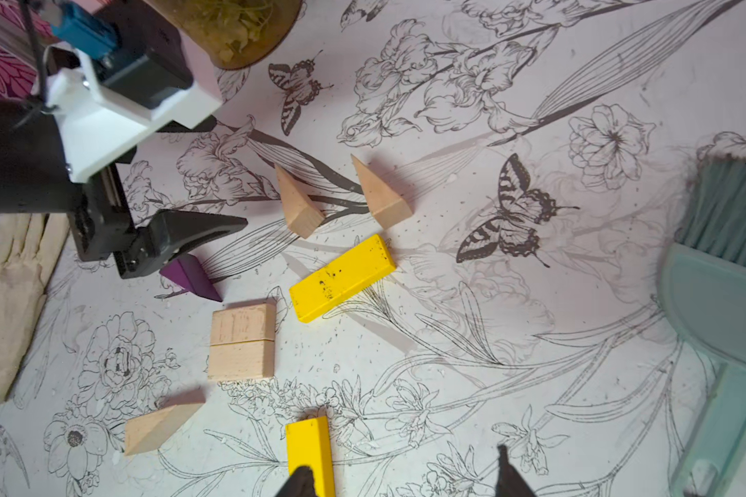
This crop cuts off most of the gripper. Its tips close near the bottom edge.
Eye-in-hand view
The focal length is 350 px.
how far till the fingertips are even with the yellow bar seen at column 364, row 264
I need it in inches.
Answer: 7.7 inches
Tell me whether the yellow bar seen at column 364, row 264 is left or right of the end effector.
Answer: left
